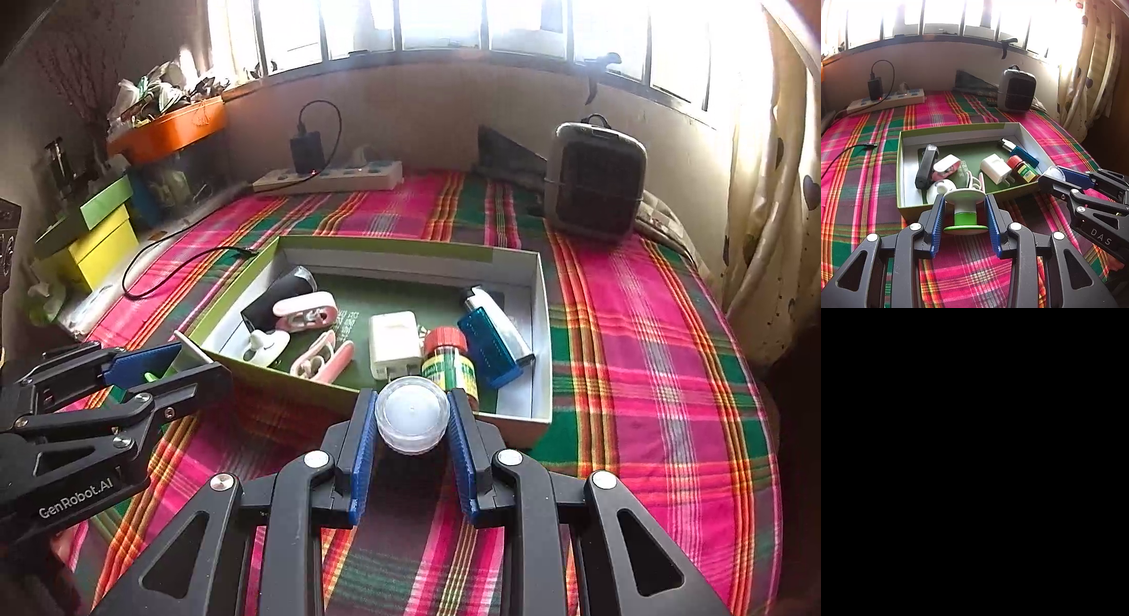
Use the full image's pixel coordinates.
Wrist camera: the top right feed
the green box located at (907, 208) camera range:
13.3 centimeters
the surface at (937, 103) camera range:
40.9 centimeters
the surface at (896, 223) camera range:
14.6 centimeters
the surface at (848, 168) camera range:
18.6 centimeters
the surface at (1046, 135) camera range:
37.4 centimeters
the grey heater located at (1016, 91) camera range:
38.2 centimeters
